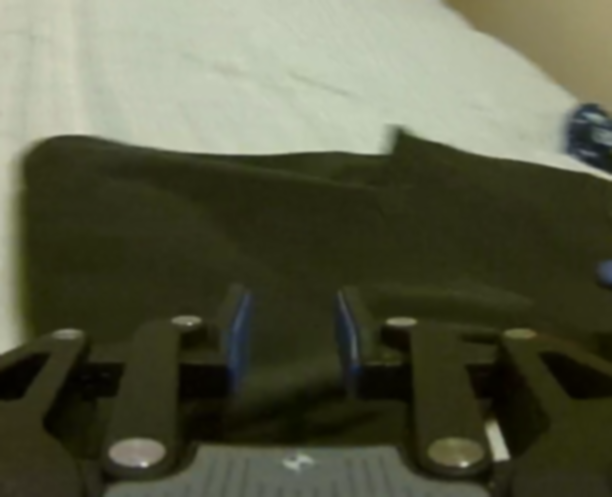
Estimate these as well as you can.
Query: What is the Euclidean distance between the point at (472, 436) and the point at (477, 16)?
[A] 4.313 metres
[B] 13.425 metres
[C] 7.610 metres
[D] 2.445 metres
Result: D
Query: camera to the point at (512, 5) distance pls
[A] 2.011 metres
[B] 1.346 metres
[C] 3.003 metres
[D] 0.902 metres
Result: A
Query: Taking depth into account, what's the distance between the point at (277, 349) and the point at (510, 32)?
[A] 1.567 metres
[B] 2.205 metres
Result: B
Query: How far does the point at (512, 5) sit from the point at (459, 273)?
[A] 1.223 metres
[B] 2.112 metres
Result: B
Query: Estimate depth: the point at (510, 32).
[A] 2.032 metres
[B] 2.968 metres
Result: A
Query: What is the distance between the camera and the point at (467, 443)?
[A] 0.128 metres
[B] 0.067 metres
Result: B
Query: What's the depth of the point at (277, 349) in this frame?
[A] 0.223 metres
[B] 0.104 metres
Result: A
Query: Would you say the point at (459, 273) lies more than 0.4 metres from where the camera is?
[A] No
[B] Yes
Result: A
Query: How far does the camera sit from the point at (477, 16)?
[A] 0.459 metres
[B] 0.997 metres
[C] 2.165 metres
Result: C
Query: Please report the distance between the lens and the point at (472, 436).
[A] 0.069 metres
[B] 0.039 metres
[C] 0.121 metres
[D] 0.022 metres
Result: A
